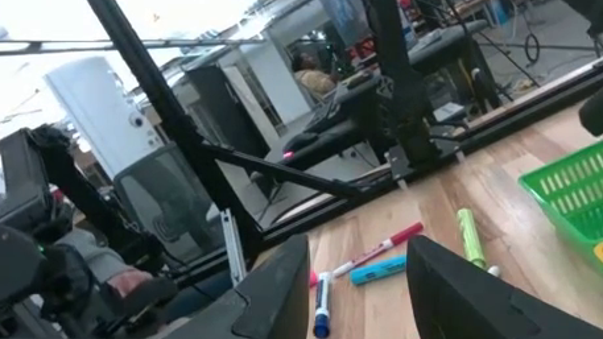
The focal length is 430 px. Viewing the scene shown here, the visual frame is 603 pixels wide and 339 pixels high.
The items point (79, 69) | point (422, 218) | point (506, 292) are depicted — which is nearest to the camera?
point (506, 292)

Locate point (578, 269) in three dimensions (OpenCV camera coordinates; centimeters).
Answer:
(23.2, 8.4, 34.6)

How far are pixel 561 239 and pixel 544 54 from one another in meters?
3.758

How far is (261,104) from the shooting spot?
4499mm

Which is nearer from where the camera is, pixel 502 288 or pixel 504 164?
pixel 502 288

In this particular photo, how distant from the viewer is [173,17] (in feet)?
13.872

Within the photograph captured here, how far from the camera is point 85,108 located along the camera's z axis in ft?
11.765

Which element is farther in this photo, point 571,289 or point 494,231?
point 494,231

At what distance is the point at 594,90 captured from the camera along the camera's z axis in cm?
66.2

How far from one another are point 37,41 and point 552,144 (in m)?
4.014

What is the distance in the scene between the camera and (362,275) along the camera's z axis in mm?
509

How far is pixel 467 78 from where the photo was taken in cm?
160.5

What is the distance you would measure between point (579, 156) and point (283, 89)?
13.709 ft

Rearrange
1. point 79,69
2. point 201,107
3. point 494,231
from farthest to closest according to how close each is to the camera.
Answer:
point 201,107, point 79,69, point 494,231

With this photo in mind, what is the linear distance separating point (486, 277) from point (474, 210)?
49.1cm

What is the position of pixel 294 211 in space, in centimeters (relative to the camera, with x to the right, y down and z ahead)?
(-1.2, 8.7, 88.4)

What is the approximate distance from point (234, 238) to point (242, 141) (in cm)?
354.7

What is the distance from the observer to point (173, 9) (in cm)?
420.6

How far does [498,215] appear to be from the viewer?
0.491 meters

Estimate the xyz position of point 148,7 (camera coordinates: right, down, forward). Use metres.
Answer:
(-1.448, -1.540, 4.145)

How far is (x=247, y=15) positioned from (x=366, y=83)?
3440mm

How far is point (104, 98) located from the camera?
3.676 metres

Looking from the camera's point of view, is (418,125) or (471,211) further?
(418,125)
